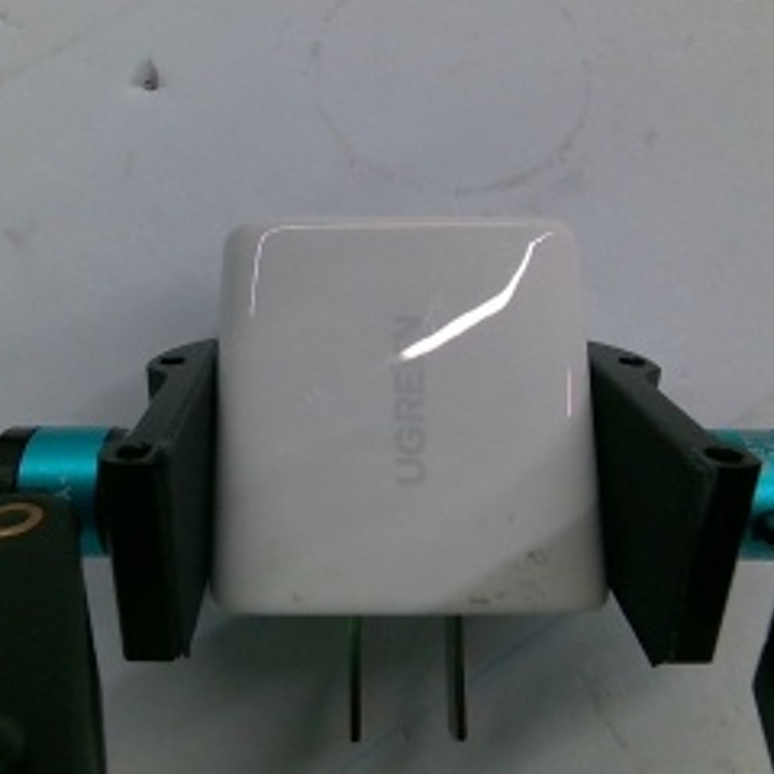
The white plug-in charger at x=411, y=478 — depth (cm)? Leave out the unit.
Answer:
7.2
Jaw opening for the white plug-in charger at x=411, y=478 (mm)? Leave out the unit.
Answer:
40
